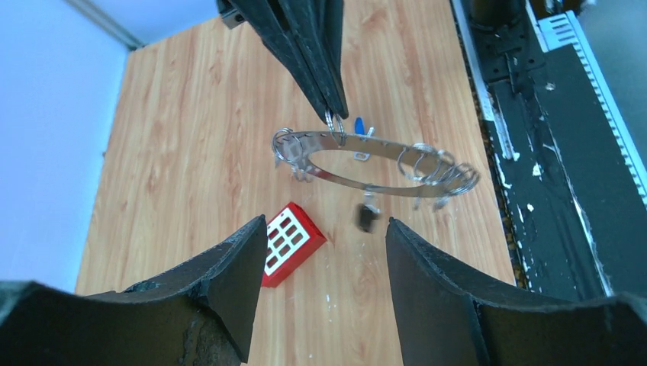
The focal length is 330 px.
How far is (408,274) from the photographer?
0.356 feet

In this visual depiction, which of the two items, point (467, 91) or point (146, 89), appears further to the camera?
point (146, 89)

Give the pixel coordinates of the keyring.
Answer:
(365, 181)

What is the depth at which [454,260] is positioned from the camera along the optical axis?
3.95 inches

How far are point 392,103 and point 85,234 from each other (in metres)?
0.622

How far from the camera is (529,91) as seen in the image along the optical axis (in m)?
0.397

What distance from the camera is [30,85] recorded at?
60.2 centimetres

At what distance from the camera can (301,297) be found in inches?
16.66

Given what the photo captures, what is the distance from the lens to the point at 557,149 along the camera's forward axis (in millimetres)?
364

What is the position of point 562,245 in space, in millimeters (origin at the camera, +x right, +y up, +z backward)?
(240, -61, -335)

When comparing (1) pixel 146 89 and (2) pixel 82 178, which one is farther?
(1) pixel 146 89

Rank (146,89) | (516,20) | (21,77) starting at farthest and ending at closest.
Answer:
(146,89)
(21,77)
(516,20)

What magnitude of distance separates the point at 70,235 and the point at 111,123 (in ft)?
0.839

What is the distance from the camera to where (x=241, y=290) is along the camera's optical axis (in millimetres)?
104

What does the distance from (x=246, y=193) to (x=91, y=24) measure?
602mm

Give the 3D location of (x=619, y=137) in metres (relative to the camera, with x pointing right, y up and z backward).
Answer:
(0.308, 0.051, -0.346)

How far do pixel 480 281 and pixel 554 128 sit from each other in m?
0.371

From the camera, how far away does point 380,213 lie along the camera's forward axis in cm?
41.7
